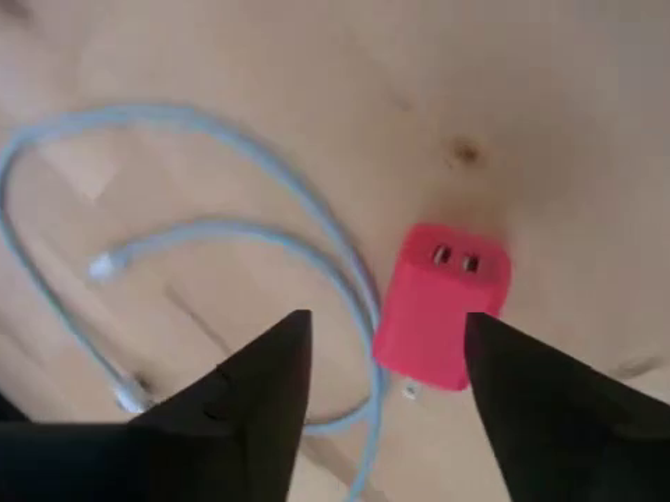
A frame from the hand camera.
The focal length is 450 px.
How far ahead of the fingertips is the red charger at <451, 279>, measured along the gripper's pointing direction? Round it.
Looking down the gripper's axis, the fingertips are behind the red charger at <451, 279> by 2 cm.
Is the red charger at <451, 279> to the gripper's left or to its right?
To bring the tool in line with the red charger at <451, 279>, nudge it right.
